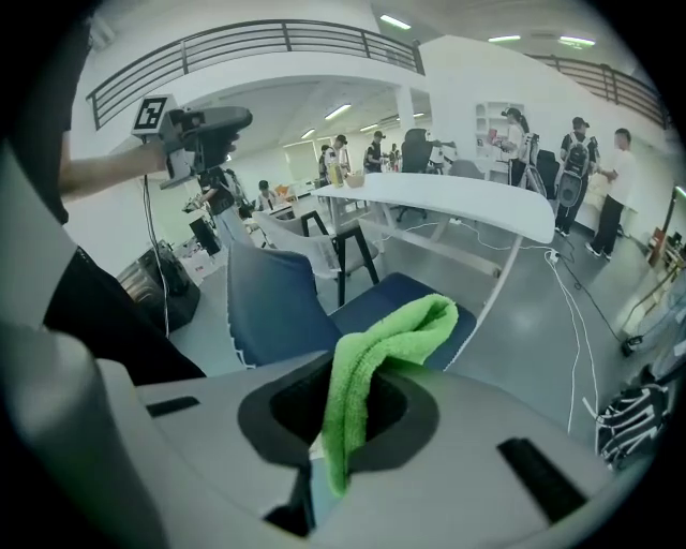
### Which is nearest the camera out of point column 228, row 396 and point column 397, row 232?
Point column 228, row 396.

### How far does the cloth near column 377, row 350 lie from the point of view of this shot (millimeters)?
79 millimetres.

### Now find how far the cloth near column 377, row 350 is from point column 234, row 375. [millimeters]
74 millimetres.

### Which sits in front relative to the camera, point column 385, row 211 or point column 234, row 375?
Point column 234, row 375.

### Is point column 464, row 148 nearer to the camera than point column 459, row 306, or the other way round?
Point column 459, row 306.

